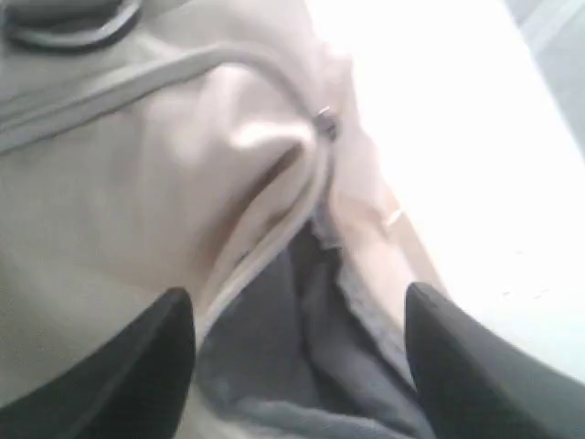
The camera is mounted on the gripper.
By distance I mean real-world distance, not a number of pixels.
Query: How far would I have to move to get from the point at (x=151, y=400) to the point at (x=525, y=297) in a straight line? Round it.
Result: Roughly 16 inches.
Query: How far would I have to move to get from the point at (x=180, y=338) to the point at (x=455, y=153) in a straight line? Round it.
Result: Roughly 17 inches.
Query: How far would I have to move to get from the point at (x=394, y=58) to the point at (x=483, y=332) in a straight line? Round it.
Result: Roughly 19 inches.
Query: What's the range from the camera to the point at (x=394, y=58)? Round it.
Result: It's roughly 21 inches from the lens.
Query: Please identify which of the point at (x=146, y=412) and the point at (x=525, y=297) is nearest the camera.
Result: Pretty sure it's the point at (x=146, y=412).
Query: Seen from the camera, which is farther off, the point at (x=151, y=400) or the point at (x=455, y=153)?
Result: The more distant is the point at (x=455, y=153).
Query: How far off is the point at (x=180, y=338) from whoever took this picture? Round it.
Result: That's 4 inches.
